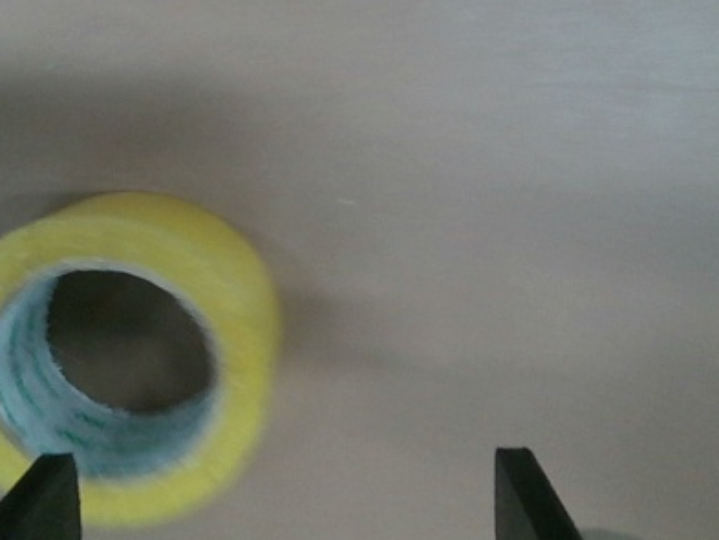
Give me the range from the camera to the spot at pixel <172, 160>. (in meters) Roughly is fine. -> approximately 0.26m
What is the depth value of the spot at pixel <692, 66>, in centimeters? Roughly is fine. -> approximately 25cm
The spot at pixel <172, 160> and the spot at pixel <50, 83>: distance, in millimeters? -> approximately 52mm
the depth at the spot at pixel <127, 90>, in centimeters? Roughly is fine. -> approximately 25cm
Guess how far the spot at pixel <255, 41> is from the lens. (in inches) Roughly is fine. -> approximately 10in
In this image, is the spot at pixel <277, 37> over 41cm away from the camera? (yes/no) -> no
